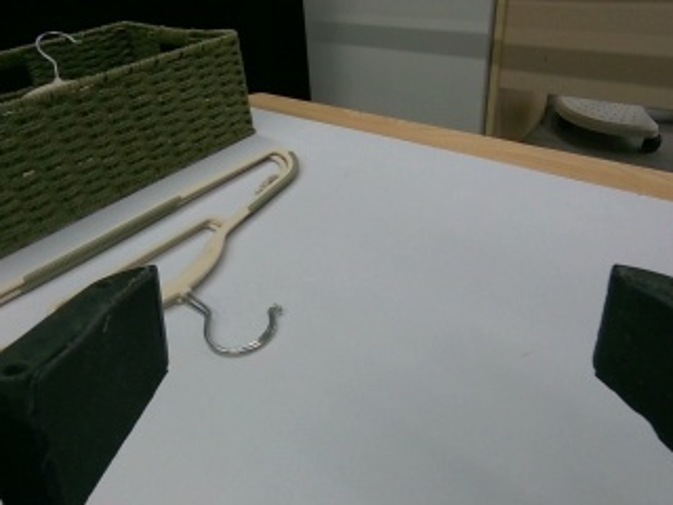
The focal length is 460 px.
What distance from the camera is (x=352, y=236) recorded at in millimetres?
384

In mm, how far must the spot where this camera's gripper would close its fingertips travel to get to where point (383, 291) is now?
217

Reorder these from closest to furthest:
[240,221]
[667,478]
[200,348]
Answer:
[667,478]
[200,348]
[240,221]

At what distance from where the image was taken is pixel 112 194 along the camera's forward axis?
1.527ft

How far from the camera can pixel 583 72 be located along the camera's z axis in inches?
50.90

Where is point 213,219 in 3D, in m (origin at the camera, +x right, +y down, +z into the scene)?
(-0.112, -0.030, 0.418)

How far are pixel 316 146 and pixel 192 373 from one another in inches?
12.92

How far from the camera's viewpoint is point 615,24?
1.188 meters

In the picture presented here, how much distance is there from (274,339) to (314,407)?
0.060 m

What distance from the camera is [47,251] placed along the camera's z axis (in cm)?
41.1

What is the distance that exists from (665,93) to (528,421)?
1.329 meters

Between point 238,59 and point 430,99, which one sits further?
point 430,99

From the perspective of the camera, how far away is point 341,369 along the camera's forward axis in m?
0.275

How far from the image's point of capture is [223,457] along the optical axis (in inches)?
9.38

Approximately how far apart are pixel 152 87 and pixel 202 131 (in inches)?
2.98

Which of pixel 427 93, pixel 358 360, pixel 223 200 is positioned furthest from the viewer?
pixel 427 93

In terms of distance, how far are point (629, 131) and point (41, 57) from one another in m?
1.789

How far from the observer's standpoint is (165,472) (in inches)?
9.23

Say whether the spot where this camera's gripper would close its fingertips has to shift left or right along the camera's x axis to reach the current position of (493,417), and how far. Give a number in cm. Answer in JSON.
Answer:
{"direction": "right", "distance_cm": 7.4}

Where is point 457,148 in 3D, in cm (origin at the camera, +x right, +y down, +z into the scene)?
(13.9, -11.9, 52.4)

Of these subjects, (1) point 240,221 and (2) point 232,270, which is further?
(1) point 240,221

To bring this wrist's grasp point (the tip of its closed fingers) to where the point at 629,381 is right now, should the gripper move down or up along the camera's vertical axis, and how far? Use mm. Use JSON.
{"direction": "down", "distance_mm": 18}

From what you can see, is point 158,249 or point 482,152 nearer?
point 158,249

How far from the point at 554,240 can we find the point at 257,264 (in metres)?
0.233

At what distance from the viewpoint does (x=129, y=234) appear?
16.42 inches

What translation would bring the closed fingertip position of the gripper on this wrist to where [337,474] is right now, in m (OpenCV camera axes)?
(-0.009, 0.103, 0.113)

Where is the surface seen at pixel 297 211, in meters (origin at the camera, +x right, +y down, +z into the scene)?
(-0.036, -0.038, 0.424)
